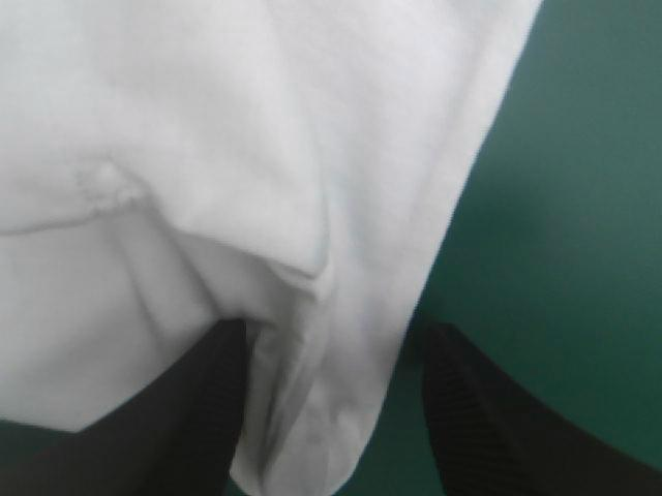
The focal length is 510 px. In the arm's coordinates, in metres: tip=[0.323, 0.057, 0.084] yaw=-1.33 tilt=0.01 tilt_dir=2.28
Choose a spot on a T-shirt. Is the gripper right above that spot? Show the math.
T-shirt: pixel (259, 155)
Spot straight below the gripper: (335, 353)
Error right in the image ≈ -0.017 m
Error up in the image ≈ 0.049 m
Image right, in the arm's axes = (cos(yaw), sin(yaw)) = (cos(-1.33), sin(-1.33)) = (0.238, -0.971)
Image up, in the arm's axes = (-sin(yaw), cos(yaw)) = (0.971, 0.238)
Move = error right × image right + error up × image up = -0.017 × (0.238, -0.971) + 0.049 × (0.971, 0.238) = (0.044, 0.028) m
New position = tip + move = (0.323, 0.057) + (0.044, 0.028) = (0.367, 0.085) m
Length of the move = √(0.044² + 0.028²) = 0.052 m
Lined up (within 0.02 m)? 0.052 ≥ 0.02, so no
